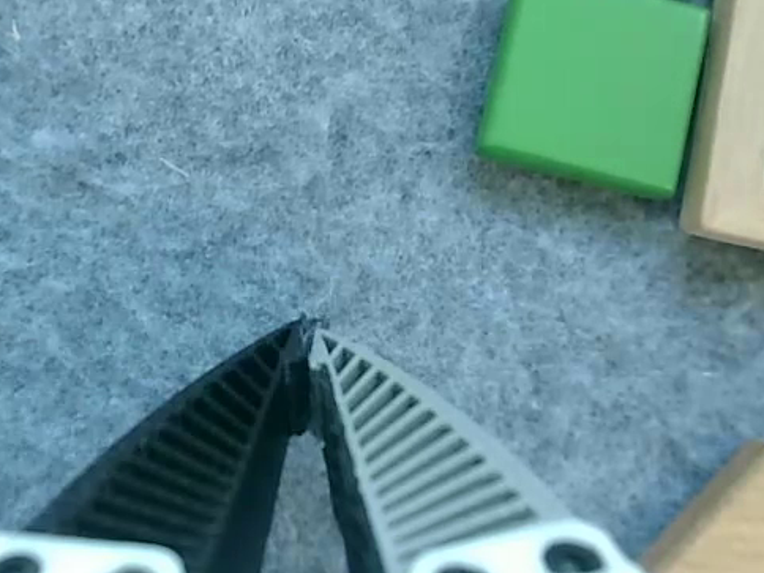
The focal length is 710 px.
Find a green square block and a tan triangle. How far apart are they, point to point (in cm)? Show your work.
Green square block: pixel (597, 68), depth ≈ 12.6 cm
Tan triangle: pixel (761, 532), depth ≈ 12.0 cm
Gap across the image ≈ 8.3 cm
Depth gap = 12.6 - 12.0 = 0.6 cm
Total distance = √(gap across the image² + depth gap²) = √(8.3² + 0.6²) = 8.3 cm
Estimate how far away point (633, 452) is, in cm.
13.0
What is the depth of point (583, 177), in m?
0.13
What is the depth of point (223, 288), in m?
0.13
